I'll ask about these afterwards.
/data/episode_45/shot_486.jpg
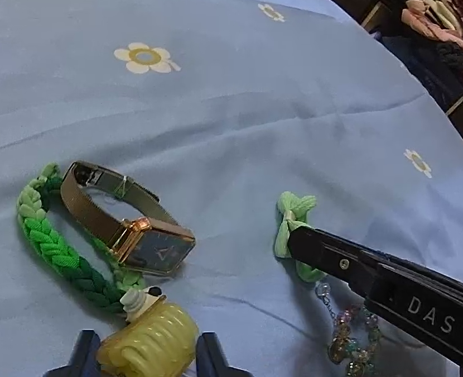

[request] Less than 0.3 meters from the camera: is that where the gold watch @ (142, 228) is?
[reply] yes
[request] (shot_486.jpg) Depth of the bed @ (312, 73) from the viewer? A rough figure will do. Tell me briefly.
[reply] Roughly 0.39 meters.
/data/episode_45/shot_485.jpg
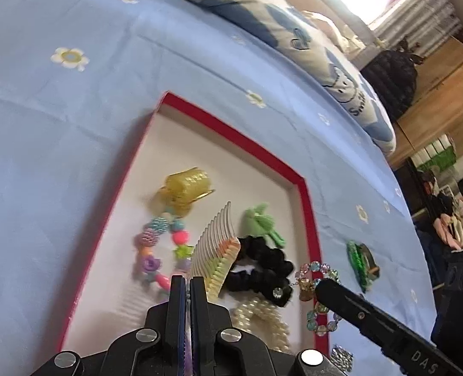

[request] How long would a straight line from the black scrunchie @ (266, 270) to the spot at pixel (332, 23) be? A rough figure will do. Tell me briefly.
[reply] Somewhere around 1.80 meters.
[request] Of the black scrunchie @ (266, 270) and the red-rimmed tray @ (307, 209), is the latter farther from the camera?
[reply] yes
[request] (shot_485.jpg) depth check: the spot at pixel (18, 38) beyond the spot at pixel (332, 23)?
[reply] no
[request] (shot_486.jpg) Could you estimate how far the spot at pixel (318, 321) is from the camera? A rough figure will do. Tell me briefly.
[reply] Roughly 0.18 meters.
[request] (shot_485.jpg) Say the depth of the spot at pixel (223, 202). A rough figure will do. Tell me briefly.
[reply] Estimated at 0.26 meters.
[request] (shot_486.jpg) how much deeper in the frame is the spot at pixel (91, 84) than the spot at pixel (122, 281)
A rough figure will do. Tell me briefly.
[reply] Roughly 0.08 meters farther from the camera.
